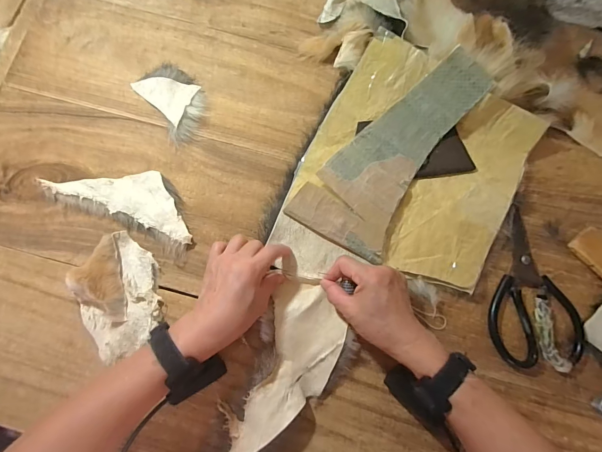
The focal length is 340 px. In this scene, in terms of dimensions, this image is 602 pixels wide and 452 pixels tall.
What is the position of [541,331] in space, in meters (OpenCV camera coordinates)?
(0.303, 0.134, 0.454)

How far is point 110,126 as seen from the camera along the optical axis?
1.583 ft

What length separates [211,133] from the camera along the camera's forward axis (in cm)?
49.2

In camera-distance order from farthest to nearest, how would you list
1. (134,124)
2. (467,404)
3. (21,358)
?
(134,124)
(21,358)
(467,404)

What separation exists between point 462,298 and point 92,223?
0.509 metres

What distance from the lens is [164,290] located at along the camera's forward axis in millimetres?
436

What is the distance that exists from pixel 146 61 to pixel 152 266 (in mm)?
319

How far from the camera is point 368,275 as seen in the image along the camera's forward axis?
38.4 cm

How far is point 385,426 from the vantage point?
0.420 metres

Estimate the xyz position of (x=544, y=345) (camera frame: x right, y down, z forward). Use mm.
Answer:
(302, 149, 448)

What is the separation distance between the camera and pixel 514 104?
1.643 ft

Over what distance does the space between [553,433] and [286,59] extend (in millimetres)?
615

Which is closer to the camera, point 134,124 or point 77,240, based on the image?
point 77,240

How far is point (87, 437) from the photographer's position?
0.289 metres

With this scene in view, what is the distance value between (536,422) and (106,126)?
695 mm

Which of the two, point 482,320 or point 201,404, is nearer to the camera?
point 201,404

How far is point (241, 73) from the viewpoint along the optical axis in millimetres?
519

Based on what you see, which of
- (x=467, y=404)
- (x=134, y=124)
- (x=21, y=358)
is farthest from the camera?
(x=134, y=124)

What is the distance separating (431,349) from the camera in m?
0.369

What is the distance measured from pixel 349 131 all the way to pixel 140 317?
0.382 m

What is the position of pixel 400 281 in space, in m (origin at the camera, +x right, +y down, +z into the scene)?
(0.115, 0.065, 0.410)

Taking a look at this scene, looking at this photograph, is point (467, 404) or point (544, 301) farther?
point (544, 301)

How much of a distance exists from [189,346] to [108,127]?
1.144 ft
